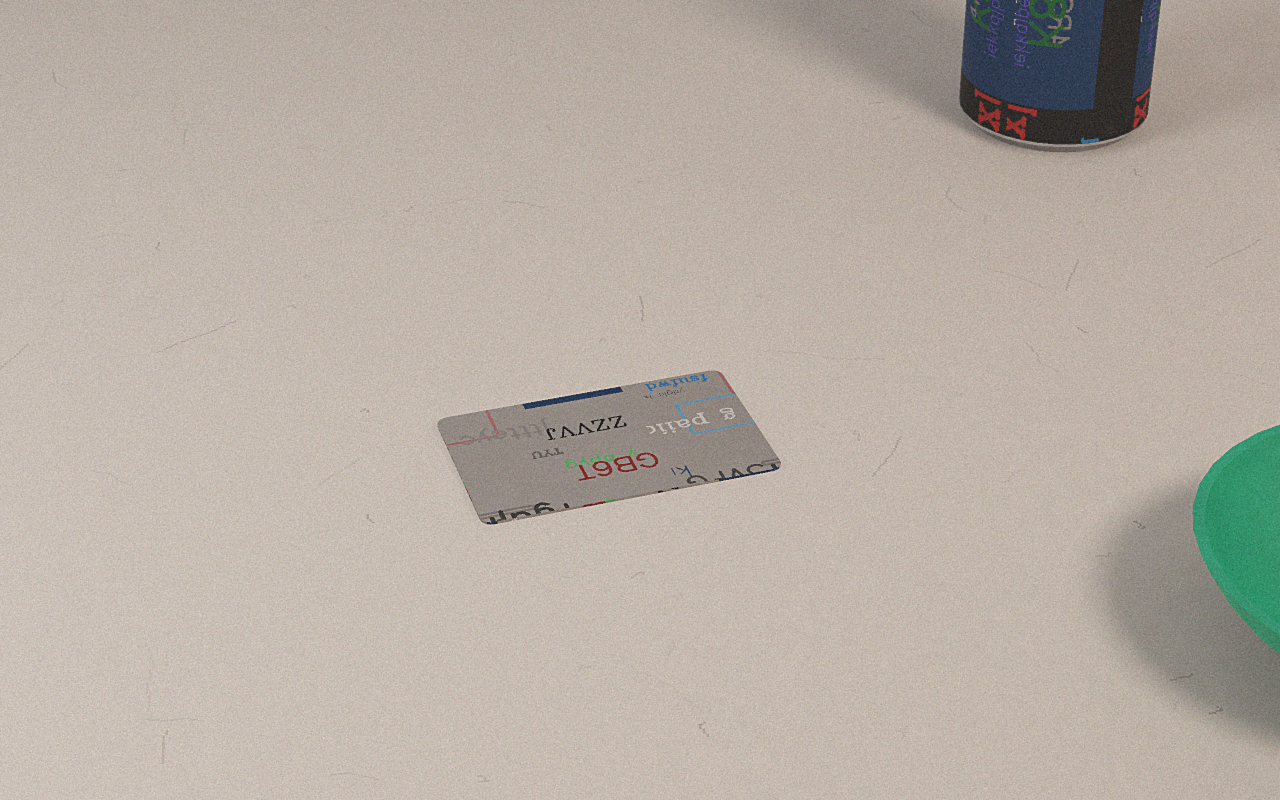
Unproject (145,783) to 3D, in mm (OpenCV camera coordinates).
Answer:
(-115, 89, 551)

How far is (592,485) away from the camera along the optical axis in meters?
0.650

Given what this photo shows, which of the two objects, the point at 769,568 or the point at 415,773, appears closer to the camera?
the point at 415,773

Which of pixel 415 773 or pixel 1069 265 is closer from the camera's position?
pixel 415 773

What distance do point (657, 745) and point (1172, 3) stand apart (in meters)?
0.480

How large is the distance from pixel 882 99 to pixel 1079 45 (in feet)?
0.284

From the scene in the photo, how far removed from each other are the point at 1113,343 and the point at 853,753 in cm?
20.5

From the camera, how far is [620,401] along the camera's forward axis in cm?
68.5

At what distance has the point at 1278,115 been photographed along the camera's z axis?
841 mm

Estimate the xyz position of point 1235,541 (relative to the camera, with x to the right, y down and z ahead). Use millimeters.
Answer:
(150, 36, 599)

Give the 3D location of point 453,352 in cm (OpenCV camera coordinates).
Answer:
(-5.6, -1.4, 71.0)

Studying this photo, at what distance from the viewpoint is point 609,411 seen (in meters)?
0.681

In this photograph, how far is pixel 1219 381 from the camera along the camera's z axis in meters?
0.694

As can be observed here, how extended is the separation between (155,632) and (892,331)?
24.5 centimetres

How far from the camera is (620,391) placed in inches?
27.16

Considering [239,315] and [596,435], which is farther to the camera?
[239,315]

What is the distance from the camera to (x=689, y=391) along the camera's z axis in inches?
27.15

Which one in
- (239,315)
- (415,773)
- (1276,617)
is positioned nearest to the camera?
(415,773)

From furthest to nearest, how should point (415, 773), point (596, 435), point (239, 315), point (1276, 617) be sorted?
point (239, 315) → point (596, 435) → point (1276, 617) → point (415, 773)

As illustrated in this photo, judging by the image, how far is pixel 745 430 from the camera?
67.2cm

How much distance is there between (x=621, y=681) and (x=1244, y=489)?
16.8 cm

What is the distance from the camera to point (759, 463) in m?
0.658
